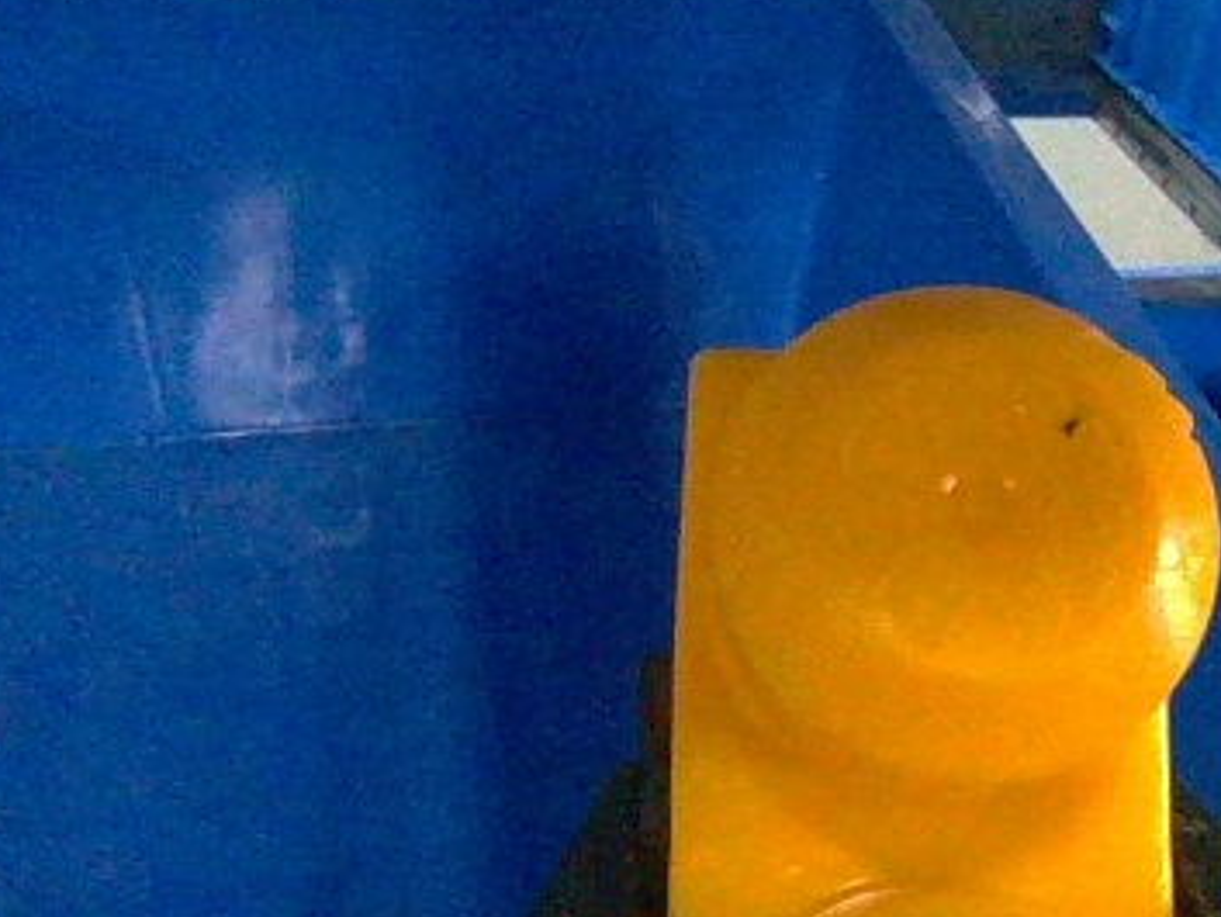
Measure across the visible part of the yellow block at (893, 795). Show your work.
True span ≈ 2.8 cm
Edges: (672, 795), (1167, 795)
Span in the image = 1167 - 672 = 495 px
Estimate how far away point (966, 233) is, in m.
0.371
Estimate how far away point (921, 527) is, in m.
0.069
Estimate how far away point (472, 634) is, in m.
0.449
